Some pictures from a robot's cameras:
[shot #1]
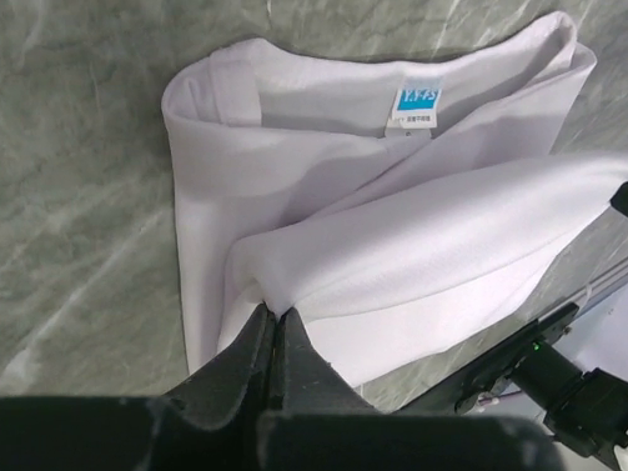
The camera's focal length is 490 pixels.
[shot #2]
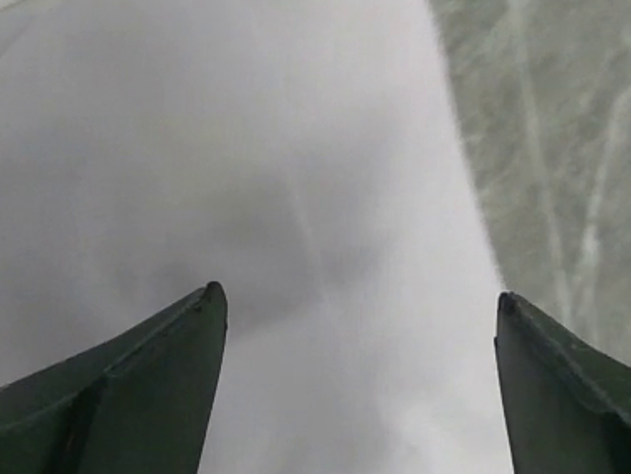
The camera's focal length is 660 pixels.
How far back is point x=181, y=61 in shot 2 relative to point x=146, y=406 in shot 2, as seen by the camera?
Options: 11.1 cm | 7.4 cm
7.4 cm
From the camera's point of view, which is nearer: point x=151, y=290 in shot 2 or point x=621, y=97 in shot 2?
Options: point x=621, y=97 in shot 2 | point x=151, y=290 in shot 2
point x=151, y=290 in shot 2
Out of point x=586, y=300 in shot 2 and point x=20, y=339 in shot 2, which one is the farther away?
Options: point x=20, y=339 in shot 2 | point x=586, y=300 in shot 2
point x=586, y=300 in shot 2
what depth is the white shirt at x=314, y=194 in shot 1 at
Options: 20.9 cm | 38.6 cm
20.9 cm
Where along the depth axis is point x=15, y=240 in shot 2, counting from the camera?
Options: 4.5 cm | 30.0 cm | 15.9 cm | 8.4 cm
15.9 cm
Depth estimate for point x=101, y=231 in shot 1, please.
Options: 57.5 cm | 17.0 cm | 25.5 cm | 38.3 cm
17.0 cm
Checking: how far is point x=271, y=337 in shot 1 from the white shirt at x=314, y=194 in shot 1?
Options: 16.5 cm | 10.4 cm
10.4 cm
